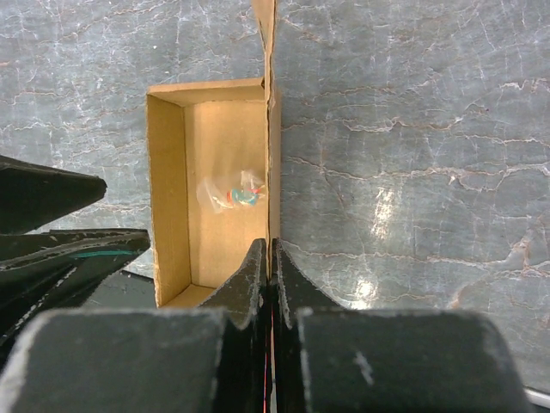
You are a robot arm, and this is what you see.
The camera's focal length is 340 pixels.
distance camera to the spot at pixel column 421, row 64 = 26.1 centimetres
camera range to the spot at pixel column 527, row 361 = 26.6 centimetres
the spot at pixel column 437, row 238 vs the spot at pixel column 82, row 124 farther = the spot at pixel column 82, row 124
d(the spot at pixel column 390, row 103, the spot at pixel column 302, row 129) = 7.3 centimetres
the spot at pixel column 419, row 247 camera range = 27.5 centimetres
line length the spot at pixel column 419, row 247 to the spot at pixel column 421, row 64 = 14.5 centimetres
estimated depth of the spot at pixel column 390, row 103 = 26.9 centimetres
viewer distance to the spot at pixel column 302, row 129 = 28.6 centimetres
